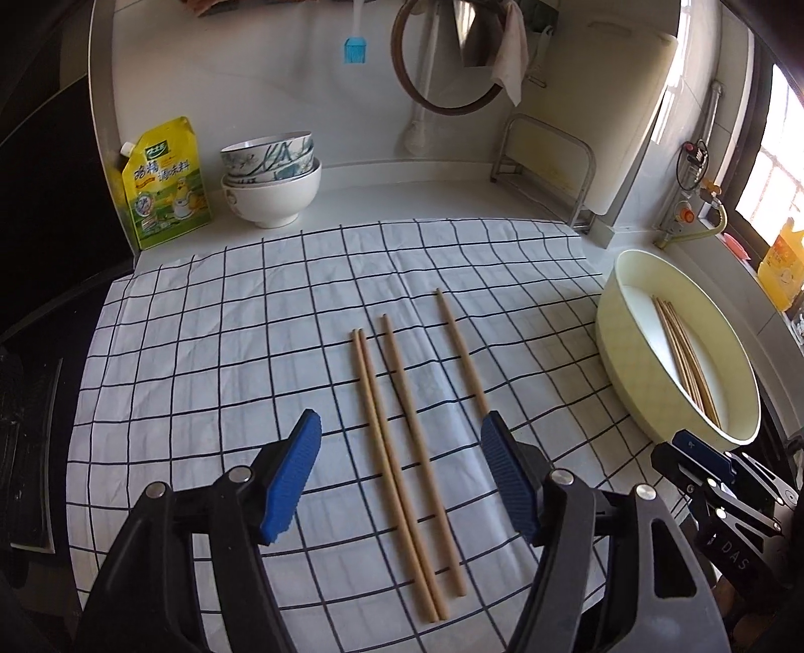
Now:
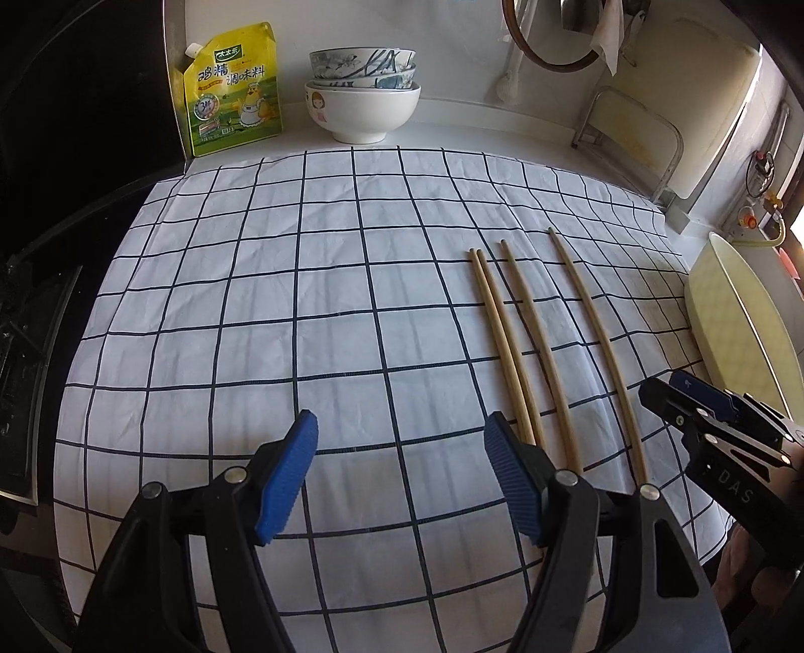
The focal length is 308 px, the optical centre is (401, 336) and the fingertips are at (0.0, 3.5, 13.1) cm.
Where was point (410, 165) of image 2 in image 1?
[311, 249]
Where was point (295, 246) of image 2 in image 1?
[218, 345]
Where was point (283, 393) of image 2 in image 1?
[215, 463]
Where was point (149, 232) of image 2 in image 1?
[111, 333]
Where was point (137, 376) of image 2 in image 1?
[119, 454]
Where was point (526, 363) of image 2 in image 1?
[392, 427]
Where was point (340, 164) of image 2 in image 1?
[253, 258]
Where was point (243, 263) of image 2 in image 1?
[182, 362]
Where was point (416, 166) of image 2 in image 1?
[316, 249]
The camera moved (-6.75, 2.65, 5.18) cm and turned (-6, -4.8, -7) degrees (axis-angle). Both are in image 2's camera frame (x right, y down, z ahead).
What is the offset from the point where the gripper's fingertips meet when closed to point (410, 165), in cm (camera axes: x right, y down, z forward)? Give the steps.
Same point in image 1: (311, 249)
Lens distortion: too large to triangulate
Depth: about 26.9 cm
Right of the camera: about 1.0 cm
Down from the camera: about -16.8 cm
From the fingertips = (right, down, depth) - fingertips = (1.0, -16.8, 26.9) - (0.0, 3.5, 13.1) = (1.0, -20.3, 13.8) cm
Between the fingers? no
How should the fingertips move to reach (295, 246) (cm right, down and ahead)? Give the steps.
Same point in image 1: (218, 345)
Lens distortion: too large to triangulate
Depth: about 20.1 cm
Right of the camera: about -7.4 cm
Down from the camera: about -6.4 cm
From the fingertips = (right, down, depth) - fingertips = (-7.4, -6.4, 20.1) - (0.0, 3.5, 13.1) = (-7.4, -9.9, 7.0) cm
Between the fingers? no
